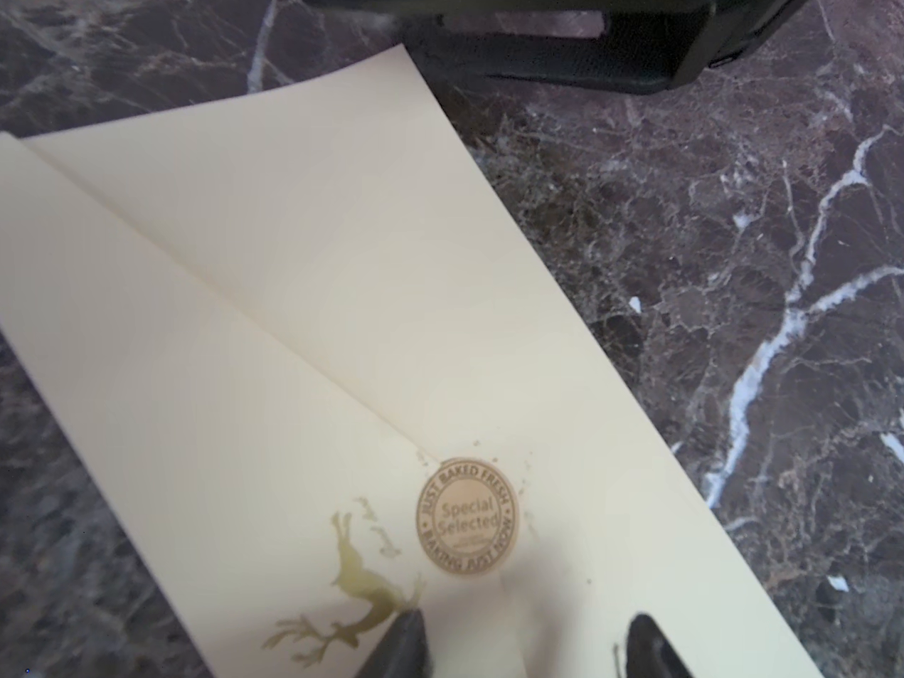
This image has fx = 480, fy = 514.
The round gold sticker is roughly 2 centimetres across.
